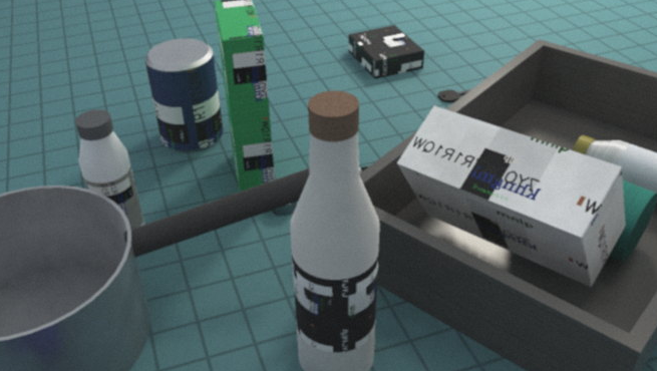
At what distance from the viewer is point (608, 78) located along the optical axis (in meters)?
0.762

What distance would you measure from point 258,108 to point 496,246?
0.255 meters

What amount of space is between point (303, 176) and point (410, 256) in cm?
11.0

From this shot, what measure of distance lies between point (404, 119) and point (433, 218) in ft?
0.609

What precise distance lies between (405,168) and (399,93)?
12.34 inches

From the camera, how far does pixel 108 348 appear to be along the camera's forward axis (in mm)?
489

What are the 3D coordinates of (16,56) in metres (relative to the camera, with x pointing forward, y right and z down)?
(0.968, -0.460, -0.190)

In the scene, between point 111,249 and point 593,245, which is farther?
point 111,249

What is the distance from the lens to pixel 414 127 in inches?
31.36

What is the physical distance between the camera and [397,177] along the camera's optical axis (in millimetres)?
637

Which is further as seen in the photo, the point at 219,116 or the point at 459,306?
the point at 219,116

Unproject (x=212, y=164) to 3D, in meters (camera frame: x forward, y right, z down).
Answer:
(0.744, -0.130, -0.023)

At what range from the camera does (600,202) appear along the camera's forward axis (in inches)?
19.09

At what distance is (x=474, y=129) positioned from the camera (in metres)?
0.553

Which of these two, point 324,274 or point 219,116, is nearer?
point 324,274

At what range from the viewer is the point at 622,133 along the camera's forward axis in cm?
77.4

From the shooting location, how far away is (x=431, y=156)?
21.88 inches
